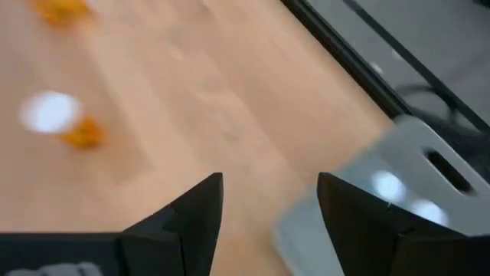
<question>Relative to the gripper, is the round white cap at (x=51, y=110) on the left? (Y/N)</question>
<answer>Y.</answer>
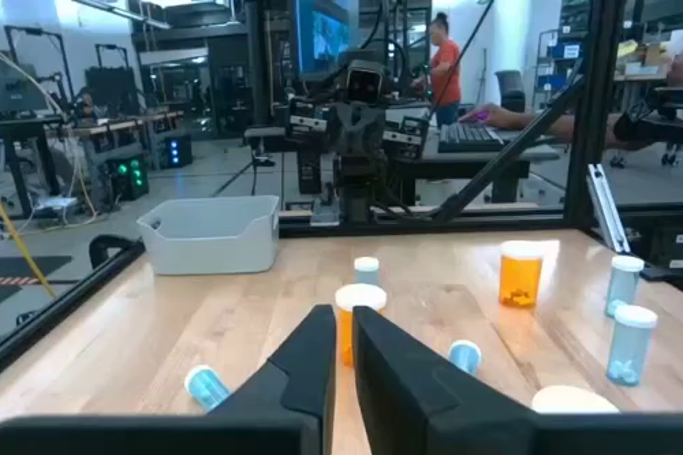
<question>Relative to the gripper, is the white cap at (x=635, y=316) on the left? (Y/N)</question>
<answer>N.</answer>
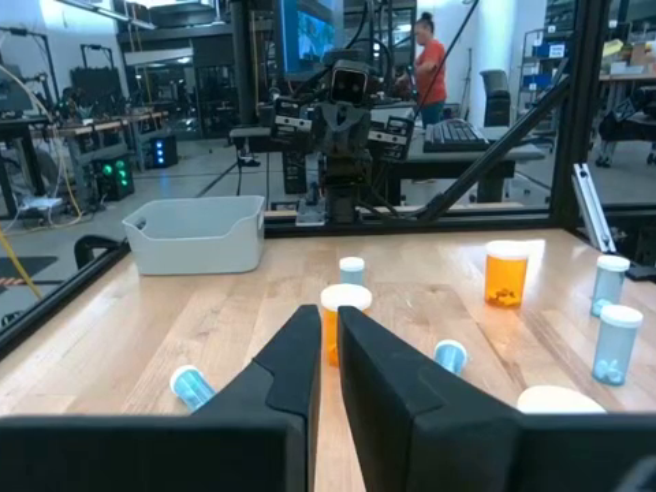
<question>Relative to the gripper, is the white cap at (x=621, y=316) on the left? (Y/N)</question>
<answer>N.</answer>
